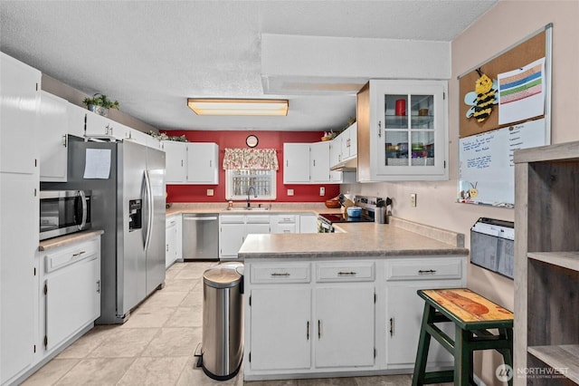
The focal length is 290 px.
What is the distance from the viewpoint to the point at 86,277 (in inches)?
99.0

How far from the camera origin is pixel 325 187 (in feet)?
18.6

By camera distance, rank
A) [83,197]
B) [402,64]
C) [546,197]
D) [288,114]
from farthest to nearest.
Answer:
[288,114] → [83,197] → [402,64] → [546,197]

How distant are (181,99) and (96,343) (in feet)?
8.80

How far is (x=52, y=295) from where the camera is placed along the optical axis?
2.13m

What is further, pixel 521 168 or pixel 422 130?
pixel 422 130

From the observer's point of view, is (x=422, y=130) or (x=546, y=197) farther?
(x=422, y=130)

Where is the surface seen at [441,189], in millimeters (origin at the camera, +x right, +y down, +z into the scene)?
(1184, -25, 2277)

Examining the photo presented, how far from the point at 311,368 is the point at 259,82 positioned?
2.57 meters

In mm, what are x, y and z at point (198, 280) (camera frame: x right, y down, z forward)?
(-1251, 1201, 4012)

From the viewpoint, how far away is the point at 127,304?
2.81 m

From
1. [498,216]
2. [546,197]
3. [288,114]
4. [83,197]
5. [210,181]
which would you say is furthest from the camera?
[210,181]

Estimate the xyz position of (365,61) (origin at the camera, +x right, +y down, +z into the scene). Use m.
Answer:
(0.56, -0.98, 2.17)

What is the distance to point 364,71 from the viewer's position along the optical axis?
218cm

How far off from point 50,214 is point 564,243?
120 inches

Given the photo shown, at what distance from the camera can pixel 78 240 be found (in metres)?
2.38

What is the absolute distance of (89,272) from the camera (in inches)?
101

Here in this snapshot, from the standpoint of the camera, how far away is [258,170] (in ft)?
18.5

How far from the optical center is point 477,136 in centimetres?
185

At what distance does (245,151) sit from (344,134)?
2.24 meters

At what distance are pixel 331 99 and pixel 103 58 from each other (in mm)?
2340

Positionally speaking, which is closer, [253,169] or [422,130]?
[422,130]

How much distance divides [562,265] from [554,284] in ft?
0.65
